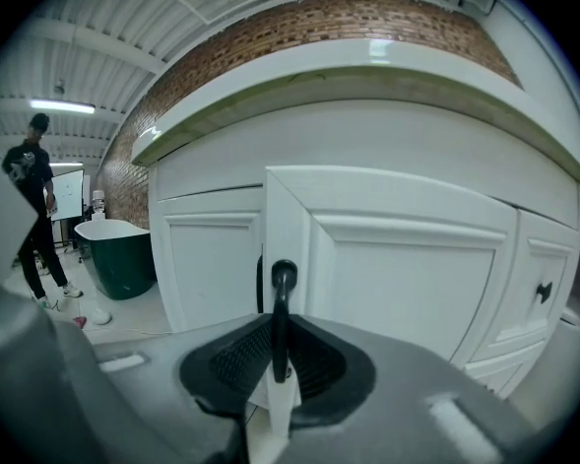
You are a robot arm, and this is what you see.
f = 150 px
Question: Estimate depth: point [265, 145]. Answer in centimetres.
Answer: 15.3 centimetres from the camera.

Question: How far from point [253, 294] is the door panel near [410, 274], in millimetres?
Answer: Best guess: 182 millimetres.

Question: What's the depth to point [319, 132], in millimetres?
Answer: It's roughly 132 millimetres from the lens.

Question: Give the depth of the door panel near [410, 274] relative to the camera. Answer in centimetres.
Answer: Looks like 12.0 centimetres.

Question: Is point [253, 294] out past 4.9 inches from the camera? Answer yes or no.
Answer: yes

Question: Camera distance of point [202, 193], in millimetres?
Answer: Point [202, 193] sits about 194 millimetres away.

